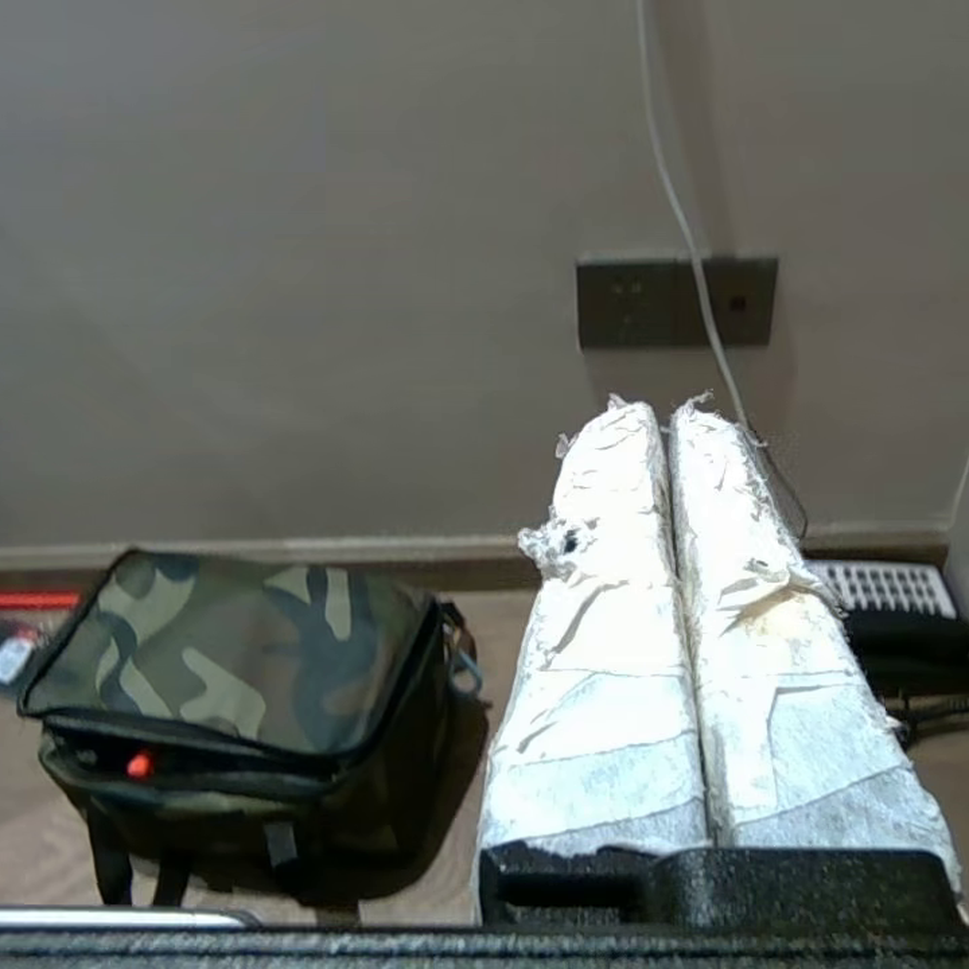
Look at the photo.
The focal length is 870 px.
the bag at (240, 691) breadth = 335 millimetres
